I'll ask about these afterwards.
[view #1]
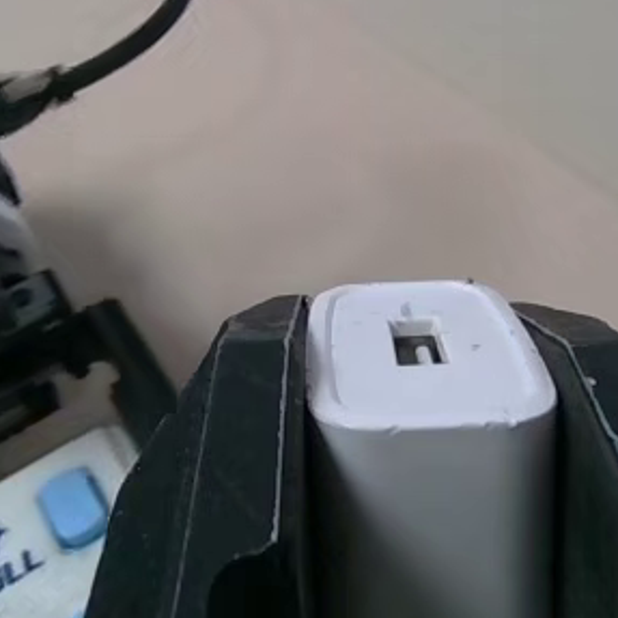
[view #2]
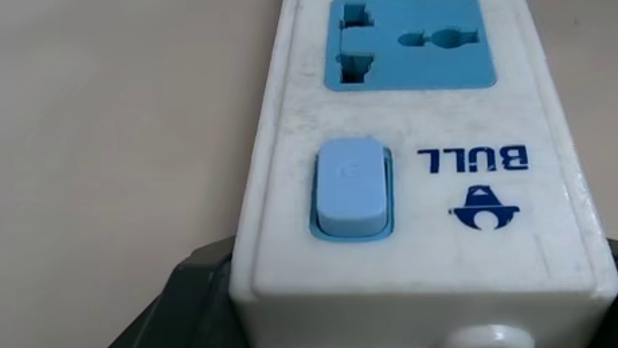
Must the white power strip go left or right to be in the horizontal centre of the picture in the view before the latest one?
right
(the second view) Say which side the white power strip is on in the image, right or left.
right
